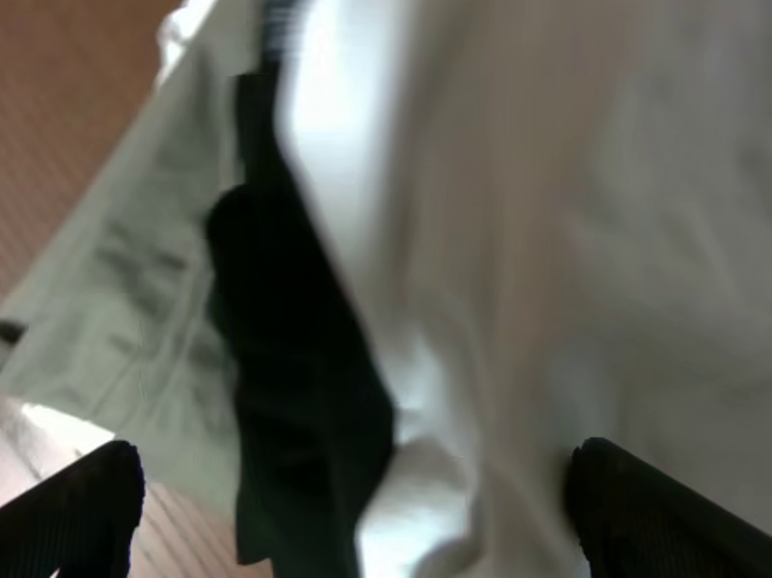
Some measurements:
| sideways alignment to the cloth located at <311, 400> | left: 11 mm |
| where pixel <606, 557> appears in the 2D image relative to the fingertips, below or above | below |
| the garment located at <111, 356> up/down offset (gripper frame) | down: 22 mm |
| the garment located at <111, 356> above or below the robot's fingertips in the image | above |
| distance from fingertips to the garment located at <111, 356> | 100 mm |
